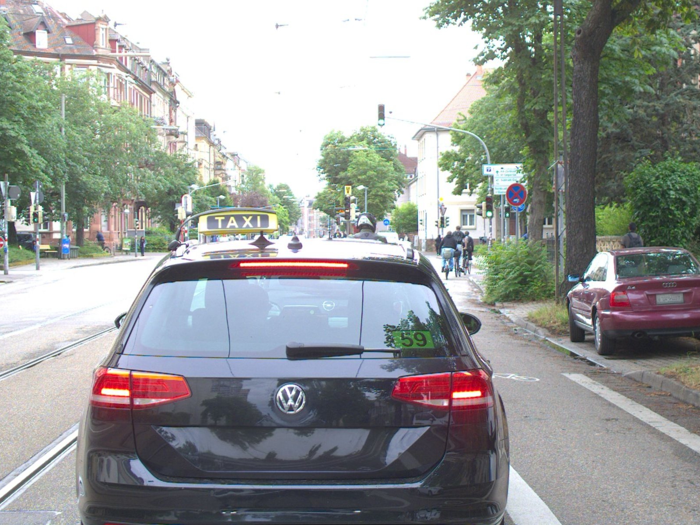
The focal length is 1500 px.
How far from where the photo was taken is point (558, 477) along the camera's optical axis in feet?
32.0

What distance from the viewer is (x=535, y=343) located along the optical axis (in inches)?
872

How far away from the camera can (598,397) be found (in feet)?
48.8

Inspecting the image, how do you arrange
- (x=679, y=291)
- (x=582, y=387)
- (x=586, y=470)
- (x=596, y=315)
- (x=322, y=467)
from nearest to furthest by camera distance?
(x=322, y=467) → (x=586, y=470) → (x=582, y=387) → (x=679, y=291) → (x=596, y=315)

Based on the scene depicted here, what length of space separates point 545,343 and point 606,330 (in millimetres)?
1836

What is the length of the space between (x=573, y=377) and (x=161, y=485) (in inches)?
467

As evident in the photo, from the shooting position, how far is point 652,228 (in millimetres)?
37814

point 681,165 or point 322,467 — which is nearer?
point 322,467

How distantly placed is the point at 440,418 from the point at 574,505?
3248 mm

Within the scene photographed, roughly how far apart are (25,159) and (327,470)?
74.4 metres

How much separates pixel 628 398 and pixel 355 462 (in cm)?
974

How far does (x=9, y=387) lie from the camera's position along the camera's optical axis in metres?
15.0

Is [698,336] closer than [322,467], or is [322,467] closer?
[322,467]

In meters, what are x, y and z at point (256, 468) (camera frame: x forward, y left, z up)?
(5.53, 0.35, -0.75)

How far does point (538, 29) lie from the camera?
32415 mm

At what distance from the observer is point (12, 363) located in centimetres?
1769

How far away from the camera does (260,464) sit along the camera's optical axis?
18.3 ft

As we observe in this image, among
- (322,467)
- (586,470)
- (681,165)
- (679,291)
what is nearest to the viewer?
(322,467)

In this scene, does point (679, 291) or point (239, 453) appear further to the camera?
point (679, 291)

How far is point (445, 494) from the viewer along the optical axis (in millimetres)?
5455

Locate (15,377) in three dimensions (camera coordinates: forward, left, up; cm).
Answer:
(1584, 353, -121)

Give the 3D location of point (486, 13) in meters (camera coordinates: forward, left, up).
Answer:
(38.12, -3.48, 6.30)

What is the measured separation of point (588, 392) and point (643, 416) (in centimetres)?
210
